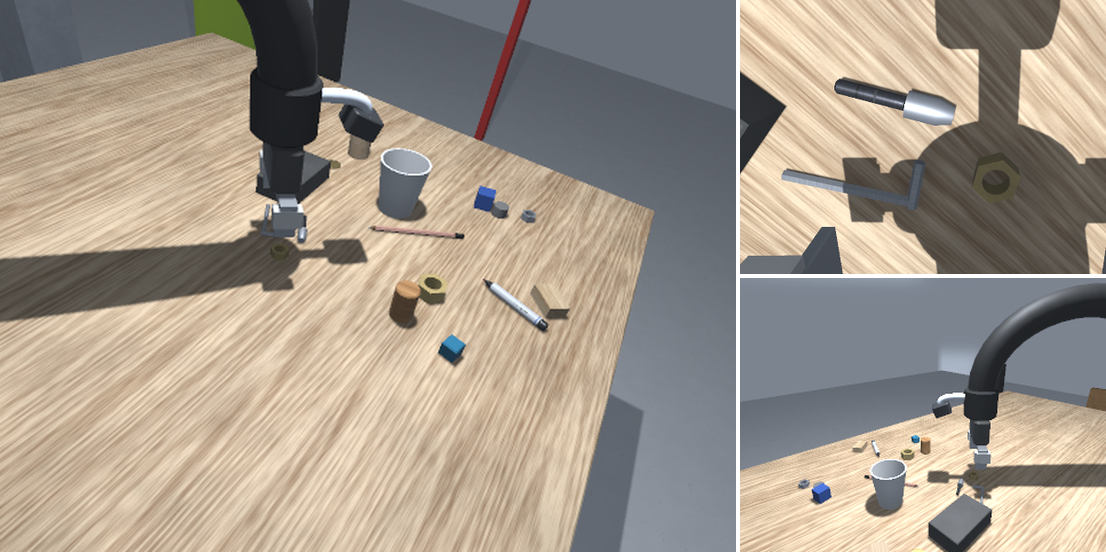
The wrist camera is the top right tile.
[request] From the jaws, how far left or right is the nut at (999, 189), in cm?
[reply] 1.3cm to the right.
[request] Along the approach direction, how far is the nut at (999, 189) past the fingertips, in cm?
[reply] About 5.2cm.
